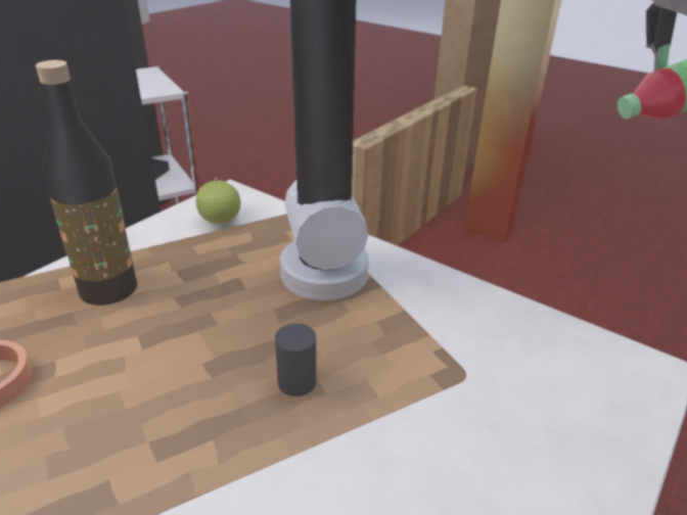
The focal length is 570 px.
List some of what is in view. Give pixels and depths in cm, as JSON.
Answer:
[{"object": "bottle", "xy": [679, 85], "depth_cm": 74.4}, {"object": "cylinder", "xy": [295, 359], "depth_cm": 60.0}]

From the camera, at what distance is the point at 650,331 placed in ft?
5.859

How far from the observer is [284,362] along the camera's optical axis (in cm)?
60.6

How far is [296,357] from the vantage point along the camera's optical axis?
599mm

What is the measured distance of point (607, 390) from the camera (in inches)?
25.57

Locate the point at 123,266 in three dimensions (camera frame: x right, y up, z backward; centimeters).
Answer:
(-28.6, -1.1, -74.6)

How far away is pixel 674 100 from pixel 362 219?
0.437 meters

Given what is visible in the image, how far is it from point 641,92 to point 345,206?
1.403 ft

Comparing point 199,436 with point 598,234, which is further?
point 598,234

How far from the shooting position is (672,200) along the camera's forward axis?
2523mm

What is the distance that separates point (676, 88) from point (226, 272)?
65.1 centimetres

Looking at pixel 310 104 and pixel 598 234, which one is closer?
pixel 310 104

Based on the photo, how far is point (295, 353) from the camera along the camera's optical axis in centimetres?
59.5

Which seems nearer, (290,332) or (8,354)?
(290,332)

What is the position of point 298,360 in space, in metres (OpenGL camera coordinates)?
(-0.048, -0.108, -0.601)

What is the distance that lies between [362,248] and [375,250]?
135 mm

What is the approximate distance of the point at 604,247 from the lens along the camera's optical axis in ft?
7.175

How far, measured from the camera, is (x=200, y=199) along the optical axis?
0.898 m
